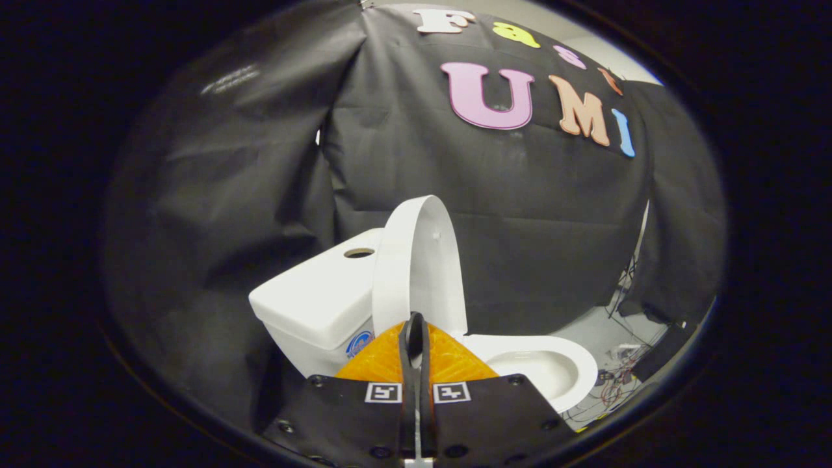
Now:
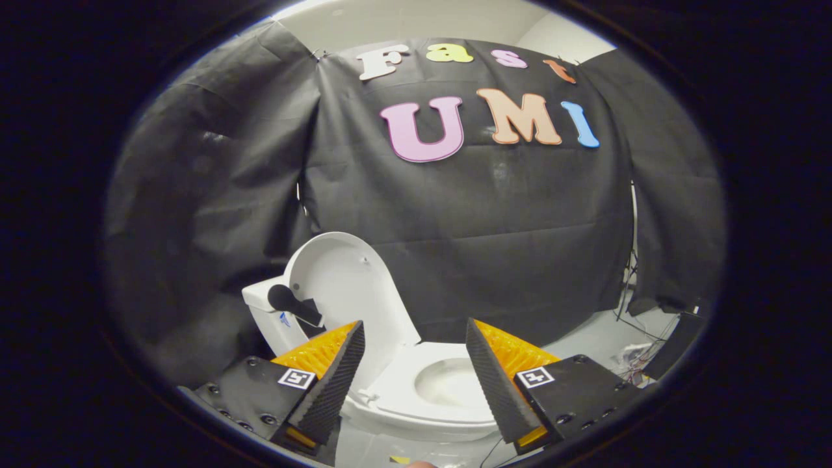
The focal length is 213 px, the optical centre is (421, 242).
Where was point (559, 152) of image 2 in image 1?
[605, 153]
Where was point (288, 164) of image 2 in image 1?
[316, 99]
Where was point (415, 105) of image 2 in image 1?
[483, 68]
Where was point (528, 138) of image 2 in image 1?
[586, 133]
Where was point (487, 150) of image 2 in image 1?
[549, 134]
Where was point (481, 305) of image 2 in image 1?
[509, 290]
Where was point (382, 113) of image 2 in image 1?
[443, 66]
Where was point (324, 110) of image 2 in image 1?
[367, 53]
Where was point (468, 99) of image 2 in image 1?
[538, 80]
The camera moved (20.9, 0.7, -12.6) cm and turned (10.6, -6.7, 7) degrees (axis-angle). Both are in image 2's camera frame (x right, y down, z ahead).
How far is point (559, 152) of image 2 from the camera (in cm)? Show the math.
Match in image 1: (605, 153)
Lens distortion: too large to triangulate
Depth ≈ 64.9 cm
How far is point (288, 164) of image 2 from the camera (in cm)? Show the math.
Match in image 1: (316, 99)
Lens distortion: too large to triangulate
Depth ≈ 60.6 cm
